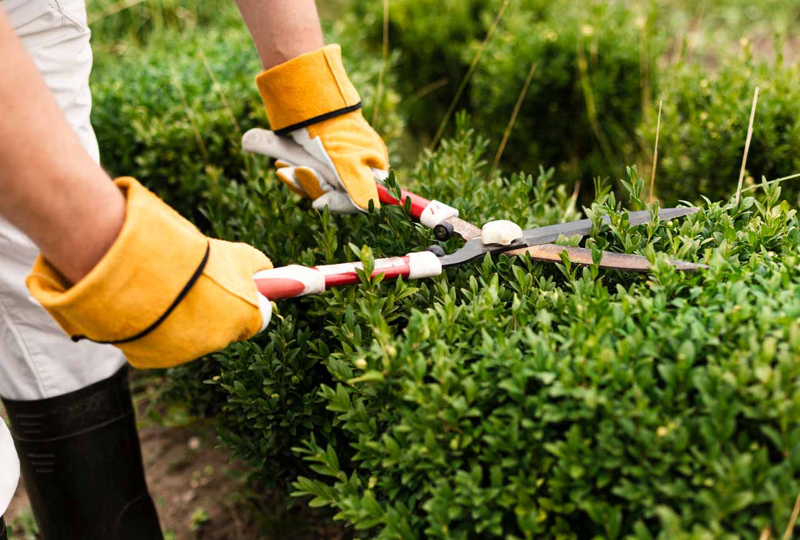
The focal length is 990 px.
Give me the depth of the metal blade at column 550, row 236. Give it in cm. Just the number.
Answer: 102.0
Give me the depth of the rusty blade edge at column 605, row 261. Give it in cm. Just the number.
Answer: 95.3
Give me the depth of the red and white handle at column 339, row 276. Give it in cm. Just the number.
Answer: 96.3
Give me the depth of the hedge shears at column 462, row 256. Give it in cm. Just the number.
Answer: 100.8
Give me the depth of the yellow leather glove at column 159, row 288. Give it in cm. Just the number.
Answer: 82.9
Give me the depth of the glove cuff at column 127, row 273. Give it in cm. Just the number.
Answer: 81.1
